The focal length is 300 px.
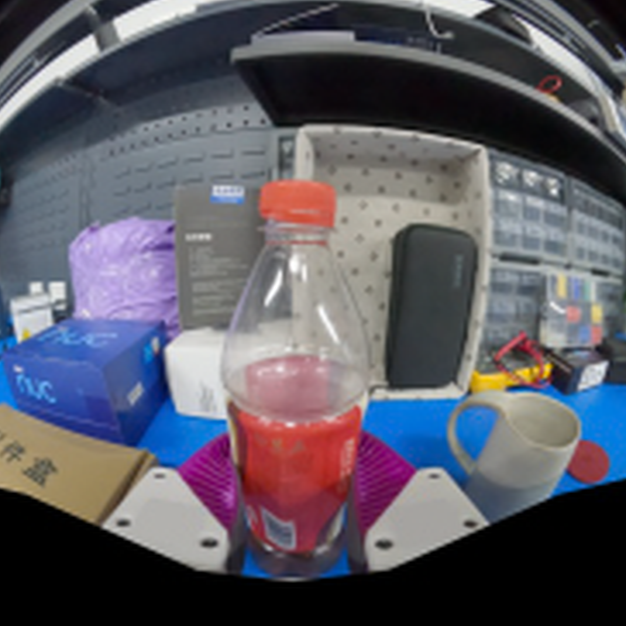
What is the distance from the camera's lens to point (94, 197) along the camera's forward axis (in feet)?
1.907

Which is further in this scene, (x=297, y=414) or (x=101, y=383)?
(x=101, y=383)

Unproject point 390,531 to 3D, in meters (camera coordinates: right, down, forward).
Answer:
(0.023, 0.061, 0.065)

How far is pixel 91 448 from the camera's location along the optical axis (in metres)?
0.174

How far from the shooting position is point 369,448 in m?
0.119

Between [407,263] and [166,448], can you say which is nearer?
[166,448]

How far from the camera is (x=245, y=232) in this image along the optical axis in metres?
0.383

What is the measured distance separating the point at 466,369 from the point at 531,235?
0.276 metres

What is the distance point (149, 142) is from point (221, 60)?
267 millimetres

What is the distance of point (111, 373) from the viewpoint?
0.770 feet

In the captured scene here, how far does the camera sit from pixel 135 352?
11.27 inches

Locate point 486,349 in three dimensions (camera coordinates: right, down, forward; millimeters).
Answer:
(288, 60, 435)

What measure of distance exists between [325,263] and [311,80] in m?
0.376

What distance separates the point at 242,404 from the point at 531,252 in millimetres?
538

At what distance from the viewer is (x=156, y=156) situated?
0.555 metres

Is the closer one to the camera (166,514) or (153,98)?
(166,514)

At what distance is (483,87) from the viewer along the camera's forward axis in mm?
242

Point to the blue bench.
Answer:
[613,428]

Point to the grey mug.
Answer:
[517,445]
